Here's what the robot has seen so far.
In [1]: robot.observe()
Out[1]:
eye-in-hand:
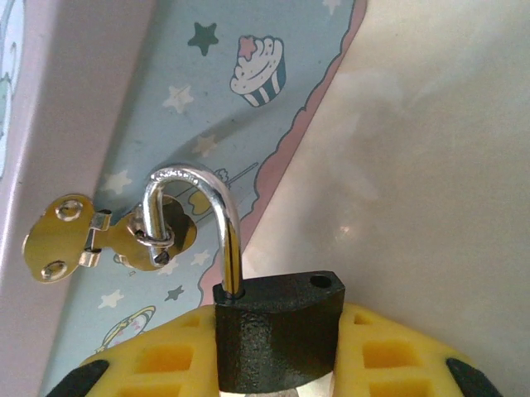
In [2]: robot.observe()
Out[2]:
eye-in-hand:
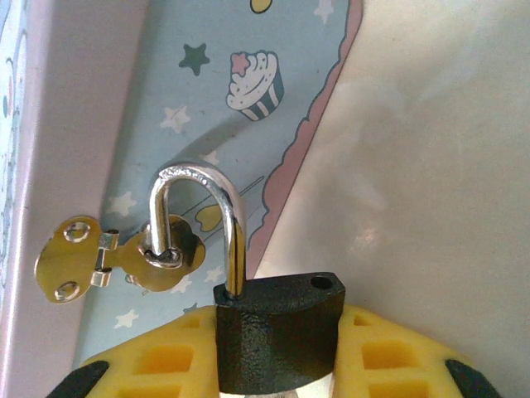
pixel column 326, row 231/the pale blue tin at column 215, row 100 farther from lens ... pixel column 326, row 231
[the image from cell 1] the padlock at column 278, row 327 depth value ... 7.4 centimeters
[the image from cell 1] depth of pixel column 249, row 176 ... 10.2 centimeters
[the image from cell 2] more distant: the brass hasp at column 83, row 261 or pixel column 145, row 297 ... pixel column 145, row 297
